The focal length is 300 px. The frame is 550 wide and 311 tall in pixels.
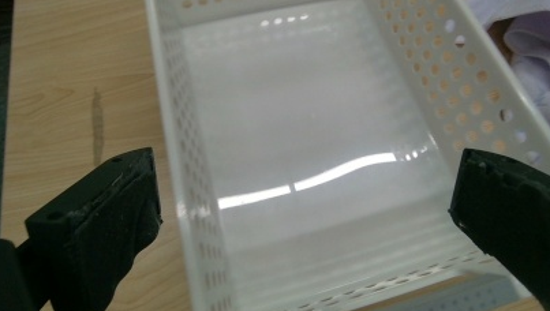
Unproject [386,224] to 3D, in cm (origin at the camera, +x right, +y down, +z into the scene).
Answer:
(8.5, 5.3, 22.6)

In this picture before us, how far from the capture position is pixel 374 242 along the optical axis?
221 mm

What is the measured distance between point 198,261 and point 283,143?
12.7cm

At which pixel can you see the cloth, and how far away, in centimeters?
(530, 51), 26.9 centimeters

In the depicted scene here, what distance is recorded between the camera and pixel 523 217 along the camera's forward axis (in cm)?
6.8

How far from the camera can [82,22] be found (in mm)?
292

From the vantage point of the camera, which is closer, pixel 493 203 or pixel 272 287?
pixel 493 203

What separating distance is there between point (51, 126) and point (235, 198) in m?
0.171

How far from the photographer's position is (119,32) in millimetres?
289

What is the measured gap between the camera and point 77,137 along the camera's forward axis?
9.71 inches

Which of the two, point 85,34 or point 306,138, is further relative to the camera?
point 85,34

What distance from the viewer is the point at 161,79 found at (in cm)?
17.5

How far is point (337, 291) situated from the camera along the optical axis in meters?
0.207

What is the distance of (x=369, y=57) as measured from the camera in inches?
11.11

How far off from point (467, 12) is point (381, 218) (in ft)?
0.513

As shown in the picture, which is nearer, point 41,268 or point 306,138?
point 41,268

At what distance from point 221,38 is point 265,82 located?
65 millimetres

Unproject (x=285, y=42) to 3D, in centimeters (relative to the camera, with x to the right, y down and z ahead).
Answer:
(1.1, -10.9, 28.6)

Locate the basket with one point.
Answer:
[190, 158]
